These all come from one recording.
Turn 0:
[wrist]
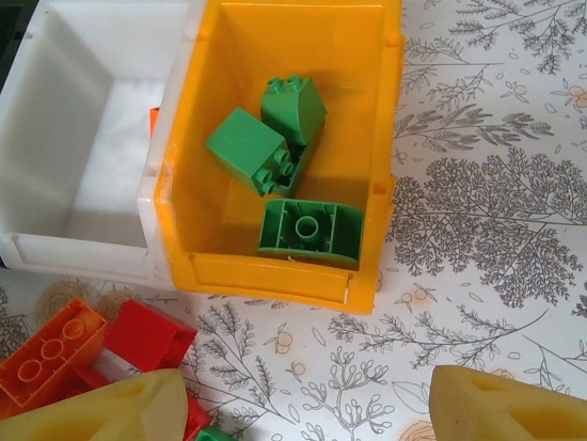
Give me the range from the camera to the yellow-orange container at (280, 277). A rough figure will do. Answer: 236 millimetres
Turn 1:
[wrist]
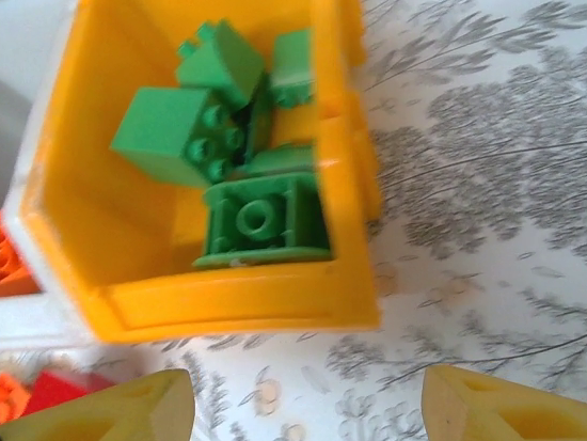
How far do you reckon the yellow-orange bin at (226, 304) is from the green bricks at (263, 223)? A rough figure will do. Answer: 34 millimetres
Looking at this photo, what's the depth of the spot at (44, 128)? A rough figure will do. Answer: 166 millimetres
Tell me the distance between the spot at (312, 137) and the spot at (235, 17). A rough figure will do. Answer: 77 millimetres
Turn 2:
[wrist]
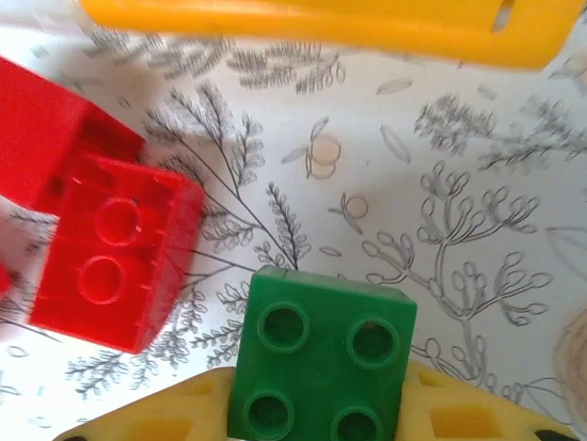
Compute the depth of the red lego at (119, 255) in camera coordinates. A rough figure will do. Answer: 113 millimetres
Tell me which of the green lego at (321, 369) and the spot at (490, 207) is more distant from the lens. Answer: the spot at (490, 207)
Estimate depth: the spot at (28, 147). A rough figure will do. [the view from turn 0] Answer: 273 millimetres
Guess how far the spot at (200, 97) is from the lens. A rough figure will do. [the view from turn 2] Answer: 137 millimetres
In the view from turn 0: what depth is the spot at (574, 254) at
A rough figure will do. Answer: 253 millimetres
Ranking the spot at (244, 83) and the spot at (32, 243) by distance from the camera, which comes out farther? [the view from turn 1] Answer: the spot at (244, 83)
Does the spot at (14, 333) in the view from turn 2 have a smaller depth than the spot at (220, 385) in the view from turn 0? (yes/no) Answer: yes
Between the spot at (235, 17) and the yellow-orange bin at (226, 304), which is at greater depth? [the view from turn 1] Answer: the spot at (235, 17)
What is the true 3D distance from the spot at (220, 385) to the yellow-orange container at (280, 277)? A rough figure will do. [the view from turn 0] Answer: 86 millimetres
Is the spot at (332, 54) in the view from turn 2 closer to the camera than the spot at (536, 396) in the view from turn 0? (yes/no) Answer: no
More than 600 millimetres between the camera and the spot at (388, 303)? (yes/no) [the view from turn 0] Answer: no
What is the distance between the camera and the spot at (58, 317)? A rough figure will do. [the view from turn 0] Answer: 270 millimetres
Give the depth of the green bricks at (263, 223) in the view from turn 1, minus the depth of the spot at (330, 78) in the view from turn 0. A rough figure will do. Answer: -136 millimetres
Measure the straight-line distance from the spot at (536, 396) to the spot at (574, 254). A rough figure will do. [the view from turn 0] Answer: 224 millimetres
